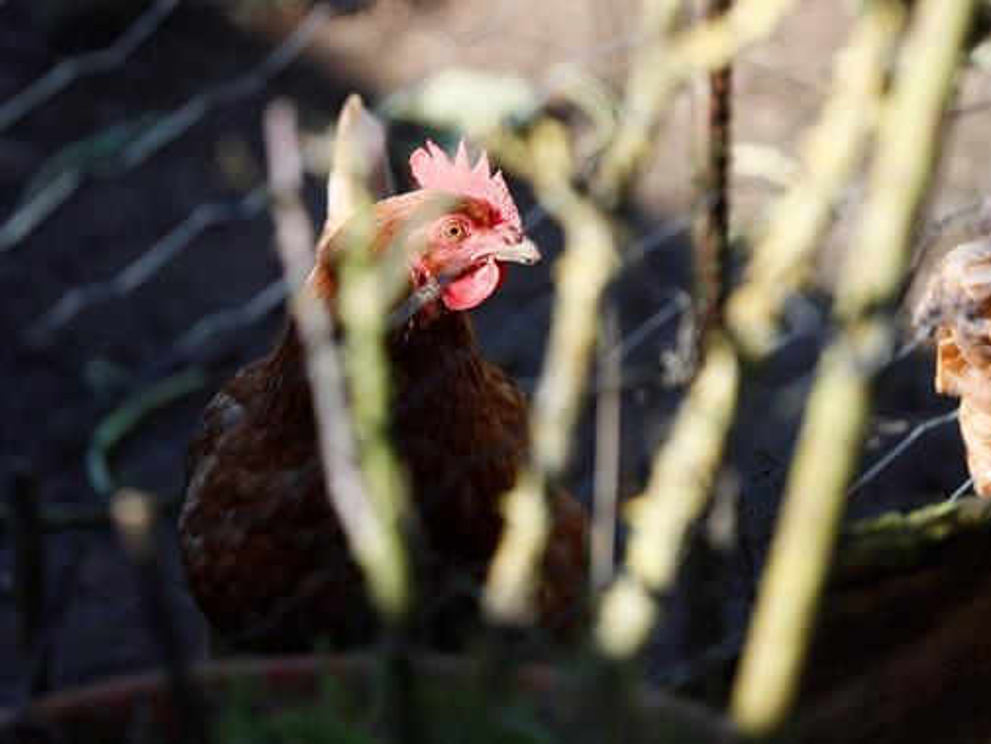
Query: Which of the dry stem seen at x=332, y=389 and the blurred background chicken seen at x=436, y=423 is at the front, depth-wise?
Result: dry stem
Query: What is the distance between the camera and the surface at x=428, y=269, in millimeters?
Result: 1084
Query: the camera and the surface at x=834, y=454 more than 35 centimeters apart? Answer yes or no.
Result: yes
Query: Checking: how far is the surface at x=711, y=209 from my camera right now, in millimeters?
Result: 836
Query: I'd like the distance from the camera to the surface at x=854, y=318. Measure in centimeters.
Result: 74.0
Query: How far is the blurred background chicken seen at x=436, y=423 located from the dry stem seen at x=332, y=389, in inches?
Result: 11.0
